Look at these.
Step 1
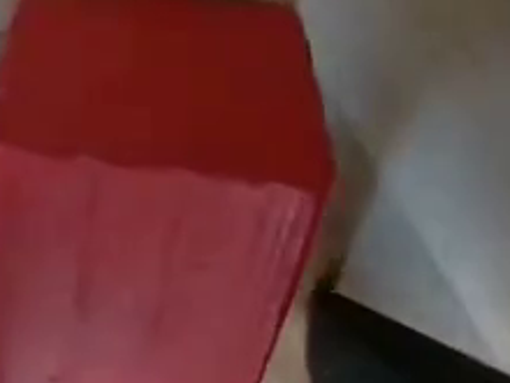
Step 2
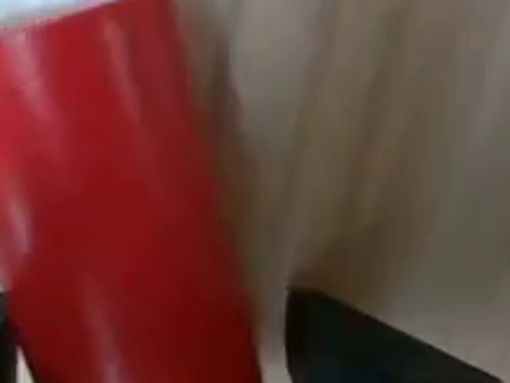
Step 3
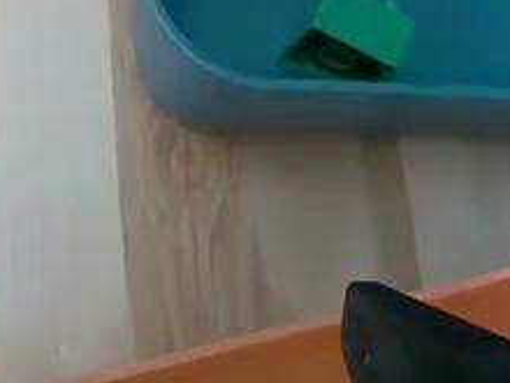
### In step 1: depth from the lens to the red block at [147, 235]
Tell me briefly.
7.1 centimetres from the camera.

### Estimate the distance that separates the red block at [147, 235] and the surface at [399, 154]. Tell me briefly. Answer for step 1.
~4.2 centimetres

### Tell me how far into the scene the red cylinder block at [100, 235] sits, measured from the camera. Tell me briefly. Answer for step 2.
It's roughly 8.2 centimetres from the lens.

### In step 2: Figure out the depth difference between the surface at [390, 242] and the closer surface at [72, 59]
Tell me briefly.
Something like 3.0 centimetres.

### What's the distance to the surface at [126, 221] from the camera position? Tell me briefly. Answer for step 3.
It's 25.8 centimetres away.

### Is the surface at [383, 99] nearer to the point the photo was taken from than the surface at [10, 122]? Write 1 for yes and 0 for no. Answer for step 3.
1

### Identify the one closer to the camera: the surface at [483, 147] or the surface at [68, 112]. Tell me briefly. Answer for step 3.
The surface at [68, 112] is nearer.

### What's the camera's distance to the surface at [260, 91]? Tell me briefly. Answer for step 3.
Close to 19.7 centimetres.

